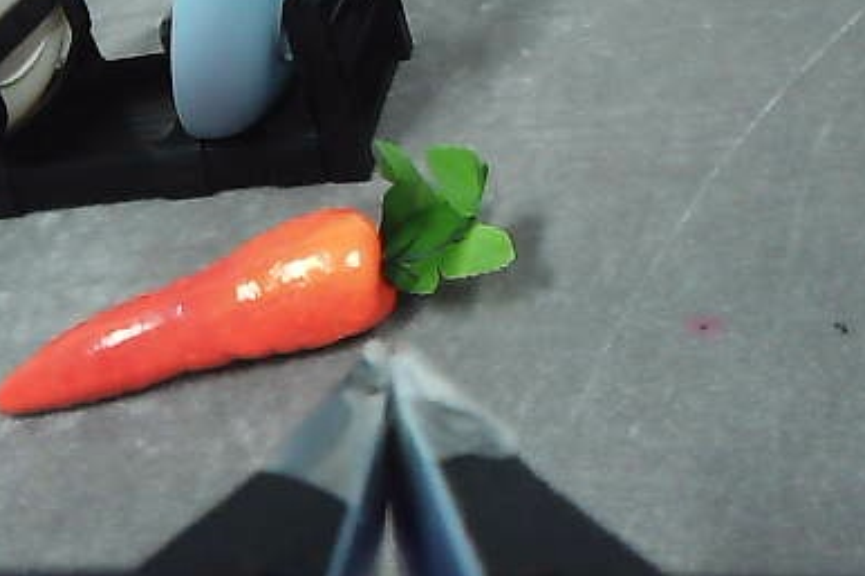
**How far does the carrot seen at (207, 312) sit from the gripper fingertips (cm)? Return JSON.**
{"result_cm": 19.7}

